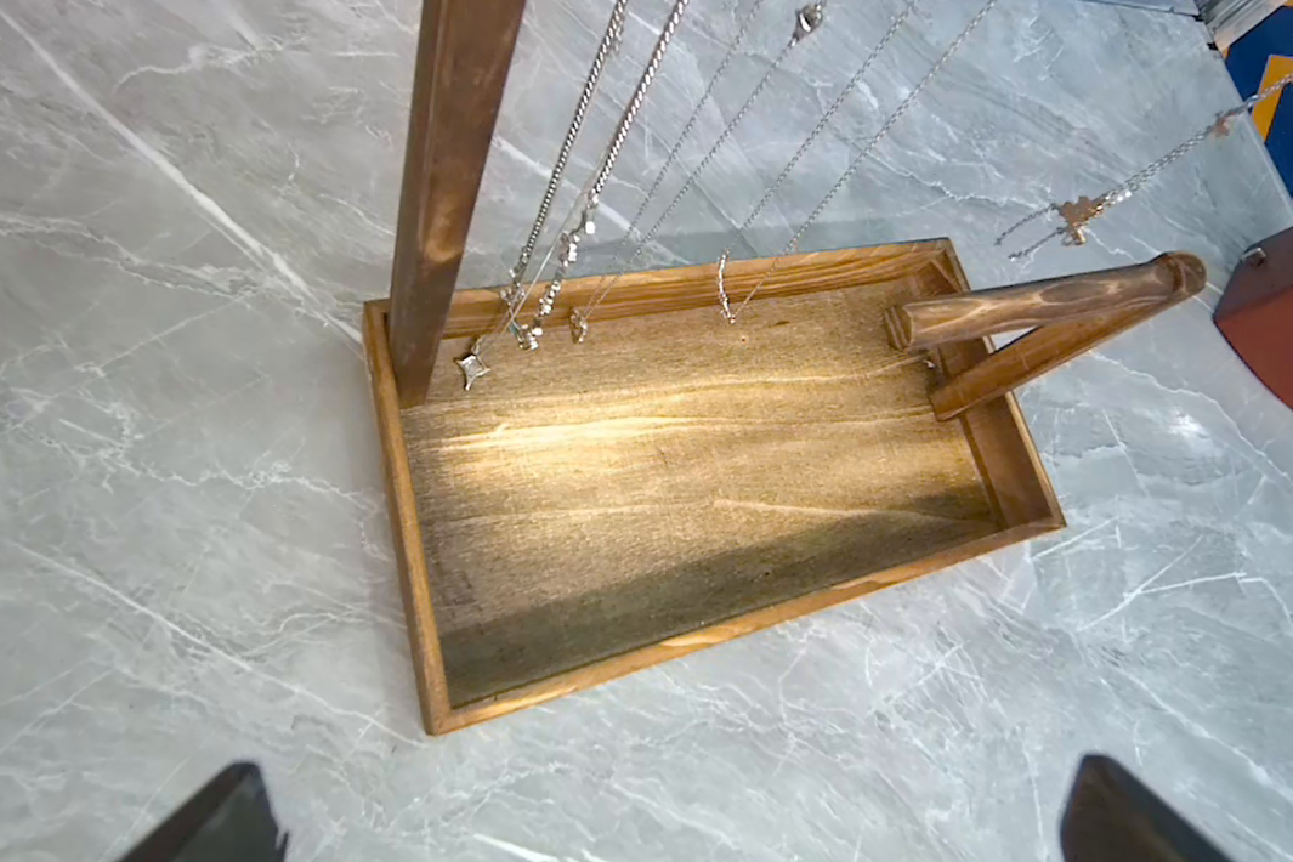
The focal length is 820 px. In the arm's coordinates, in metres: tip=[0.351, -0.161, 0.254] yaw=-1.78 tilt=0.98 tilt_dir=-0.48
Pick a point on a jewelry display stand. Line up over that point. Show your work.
Jewelry display stand: pixel (671, 483)
Where the gripper would land: (433, 780)
Error right in the image: about 0.090 m
Error up in the image: about 0.111 m
Image right, in the arm's axes = (cos(yaw), sin(yaw)) = (cos(-1.78), sin(-1.78)) = (-0.208, -0.978)
Image up, in the arm's axes = (-sin(yaw), cos(yaw)) = (0.978, -0.208)
Move = error right * image right + error up * image up = 0.090 * (-0.208, -0.978) + 0.111 * (0.978, -0.208) = (0.090, -0.111) m
Goal = tip + move = (0.351, -0.161) + (0.090, -0.111) = (0.441, -0.272) m
Length of the move = sqrt(0.090^2 + (-0.111)^2) = 0.143 m
Lined up before the move (within 0.02 m)? 0.143 >= 0.02, so no
